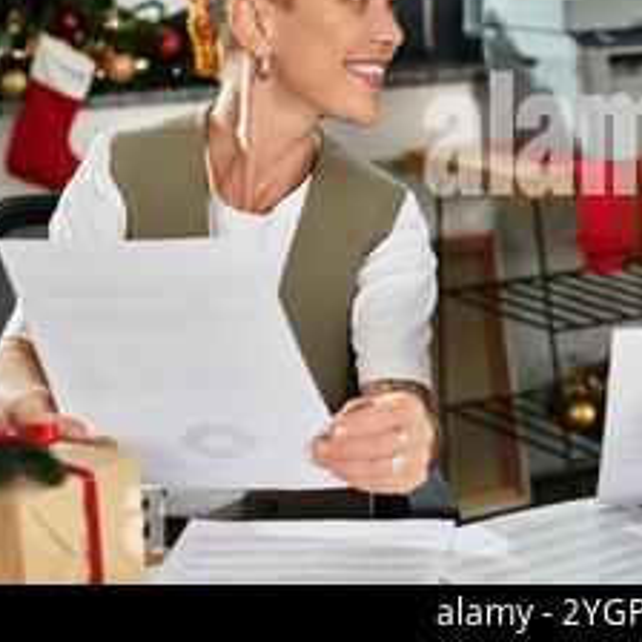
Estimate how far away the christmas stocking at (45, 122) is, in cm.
359.6
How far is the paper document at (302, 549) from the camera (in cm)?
141.1
